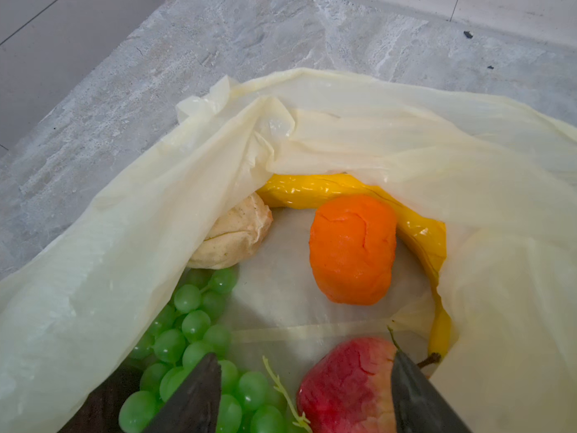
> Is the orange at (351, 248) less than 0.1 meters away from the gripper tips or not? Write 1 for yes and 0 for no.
1
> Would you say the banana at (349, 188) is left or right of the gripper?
Right.
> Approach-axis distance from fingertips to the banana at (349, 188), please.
11.4 centimeters.
